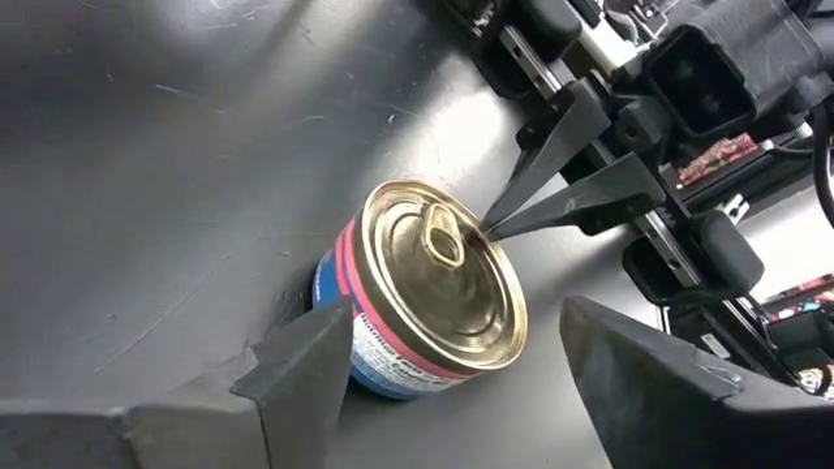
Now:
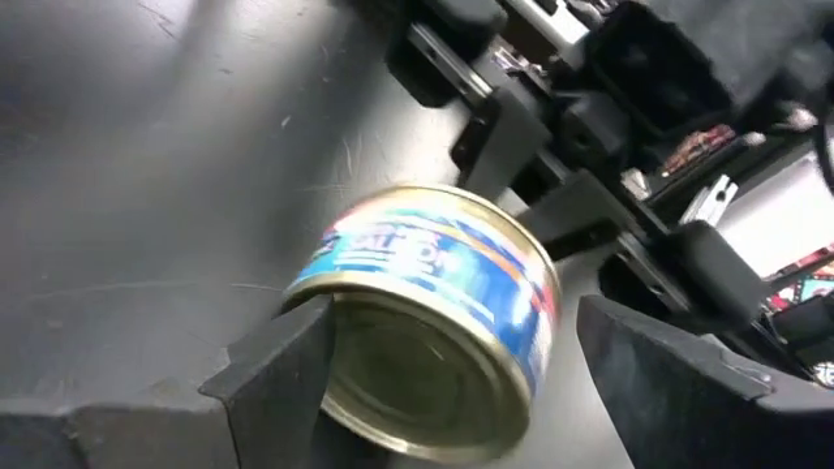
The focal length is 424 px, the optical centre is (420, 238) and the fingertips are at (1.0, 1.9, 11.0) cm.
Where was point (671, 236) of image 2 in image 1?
[692, 220]
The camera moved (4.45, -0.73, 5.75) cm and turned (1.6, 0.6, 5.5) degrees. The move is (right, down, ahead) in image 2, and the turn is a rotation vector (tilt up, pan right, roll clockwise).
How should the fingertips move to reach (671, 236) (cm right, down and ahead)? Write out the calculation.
Same point in image 1: (692, 220)
Lens distortion: too large to triangulate
Estimated depth ≈ 16.1 cm
Right of the camera = (x - centre x) · depth / focal length = (671 - 420) · 16.1 / 424 = 9.5 cm
Down from the camera = (y - centre y) · depth / focal length = (236 - 238) · 16.1 / 424 = -0.1 cm
Offset = (right, down, depth) - fingertips = (9.5, -0.1, 16.1) - (1.0, 1.9, 11.0) = (8.5, -2.0, 5.1) cm
Is that point where the fingertips would close? no
